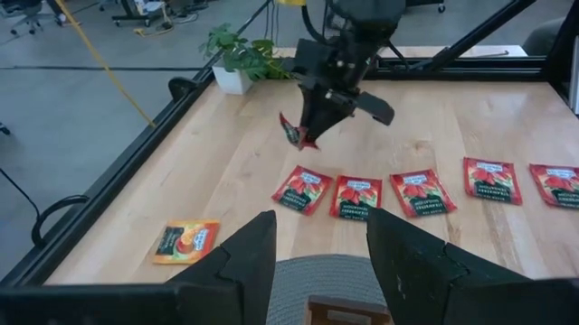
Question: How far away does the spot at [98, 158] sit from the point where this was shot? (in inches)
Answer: Around 80 inches.

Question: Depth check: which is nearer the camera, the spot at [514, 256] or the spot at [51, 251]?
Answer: The spot at [514, 256].

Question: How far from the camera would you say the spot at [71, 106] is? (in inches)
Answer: Around 104 inches.

